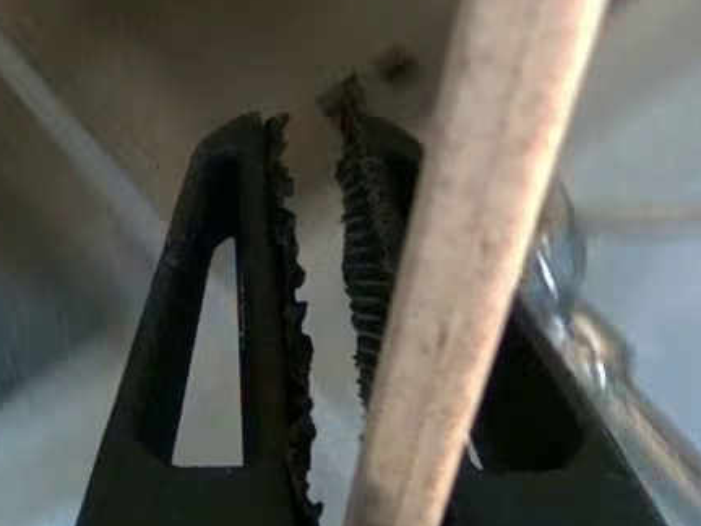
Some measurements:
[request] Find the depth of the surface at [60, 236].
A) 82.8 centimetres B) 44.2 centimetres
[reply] B
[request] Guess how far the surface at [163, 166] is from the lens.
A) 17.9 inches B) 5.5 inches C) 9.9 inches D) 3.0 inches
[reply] A
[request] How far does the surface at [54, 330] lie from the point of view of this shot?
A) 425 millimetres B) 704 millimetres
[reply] A
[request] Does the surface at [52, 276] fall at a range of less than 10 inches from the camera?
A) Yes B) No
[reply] B
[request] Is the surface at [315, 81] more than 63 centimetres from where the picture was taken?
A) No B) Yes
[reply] A
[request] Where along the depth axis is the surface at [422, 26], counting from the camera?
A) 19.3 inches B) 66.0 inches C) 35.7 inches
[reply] A
